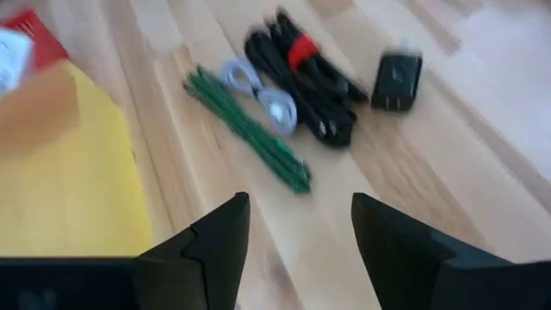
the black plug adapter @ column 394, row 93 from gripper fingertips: 143 mm.
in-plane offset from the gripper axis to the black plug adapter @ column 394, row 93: 78 mm to the right / 29 mm up.
